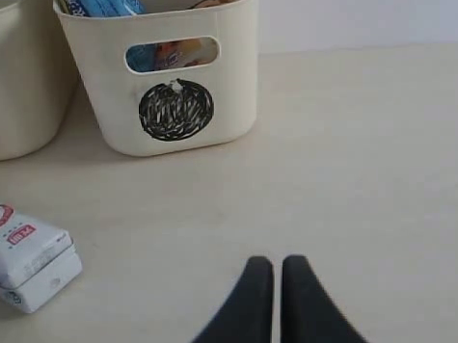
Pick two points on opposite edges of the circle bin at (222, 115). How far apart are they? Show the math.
Real size ≈ 15.7 cm
Edges: (73, 53), (256, 53)
Size in the image = 256 − 73 = 183 px
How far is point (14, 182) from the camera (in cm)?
44.0
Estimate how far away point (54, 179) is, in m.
0.44
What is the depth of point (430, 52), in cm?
65.8
